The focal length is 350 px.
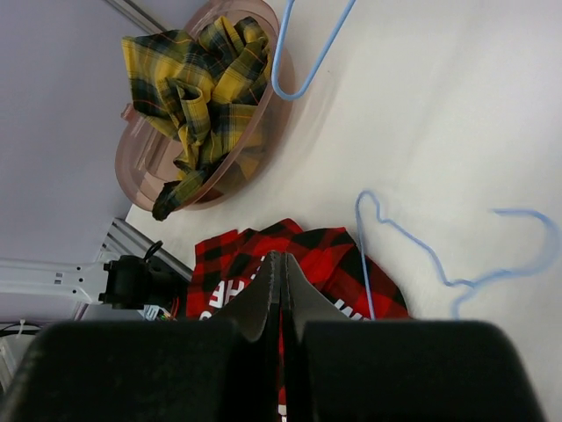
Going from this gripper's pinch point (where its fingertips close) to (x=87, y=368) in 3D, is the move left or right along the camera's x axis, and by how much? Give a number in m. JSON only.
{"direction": "left", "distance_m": 0.017}

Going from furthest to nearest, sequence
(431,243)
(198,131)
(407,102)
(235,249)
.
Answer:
(235,249) → (198,131) → (407,102) → (431,243)

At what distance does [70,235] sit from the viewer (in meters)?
0.79

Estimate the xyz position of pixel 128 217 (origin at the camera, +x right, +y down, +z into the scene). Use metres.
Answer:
(-0.378, 0.007, 0.830)

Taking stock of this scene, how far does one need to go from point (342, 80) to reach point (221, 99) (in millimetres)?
204

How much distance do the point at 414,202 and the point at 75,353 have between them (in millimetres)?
464

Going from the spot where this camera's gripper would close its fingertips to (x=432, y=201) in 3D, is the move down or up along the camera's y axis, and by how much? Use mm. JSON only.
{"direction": "up", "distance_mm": 36}

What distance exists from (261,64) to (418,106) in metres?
0.26

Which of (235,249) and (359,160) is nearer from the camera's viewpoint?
(359,160)

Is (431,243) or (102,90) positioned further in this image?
(102,90)

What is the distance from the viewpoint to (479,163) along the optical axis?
42.2 cm

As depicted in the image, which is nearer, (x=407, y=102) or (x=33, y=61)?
(x=407, y=102)

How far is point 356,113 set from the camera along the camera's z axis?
21.34 inches

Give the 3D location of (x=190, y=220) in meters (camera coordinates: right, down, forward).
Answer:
(-0.190, 0.011, 0.699)

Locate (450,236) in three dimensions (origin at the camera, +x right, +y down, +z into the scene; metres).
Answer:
(0.204, 0.027, 0.419)

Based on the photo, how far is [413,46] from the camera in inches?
20.36

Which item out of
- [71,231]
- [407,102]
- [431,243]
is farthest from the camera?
[71,231]

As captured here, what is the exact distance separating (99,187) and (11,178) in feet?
0.55

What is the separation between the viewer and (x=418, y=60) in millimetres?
506

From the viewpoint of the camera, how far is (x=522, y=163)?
39.7cm

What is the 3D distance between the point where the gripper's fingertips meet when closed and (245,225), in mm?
466

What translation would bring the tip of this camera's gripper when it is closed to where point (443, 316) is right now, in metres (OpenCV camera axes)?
(0.189, 0.099, 0.251)

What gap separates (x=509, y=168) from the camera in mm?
402

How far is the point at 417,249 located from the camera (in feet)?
1.44

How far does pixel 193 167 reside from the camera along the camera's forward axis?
56.5cm

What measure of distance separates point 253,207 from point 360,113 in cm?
23.8

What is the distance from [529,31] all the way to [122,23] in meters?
0.72
